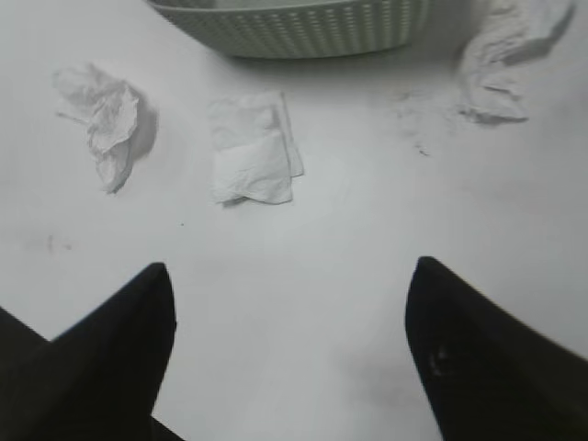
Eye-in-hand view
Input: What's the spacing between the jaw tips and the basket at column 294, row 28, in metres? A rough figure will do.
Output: 0.21m
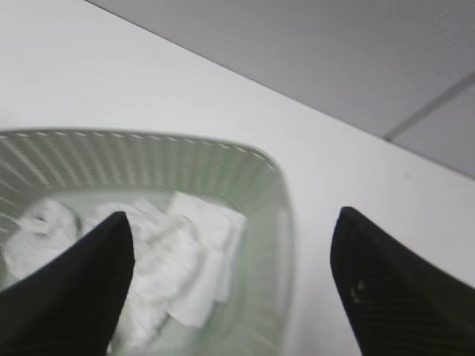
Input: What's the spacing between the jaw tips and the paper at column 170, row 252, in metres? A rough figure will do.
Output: 0.16m
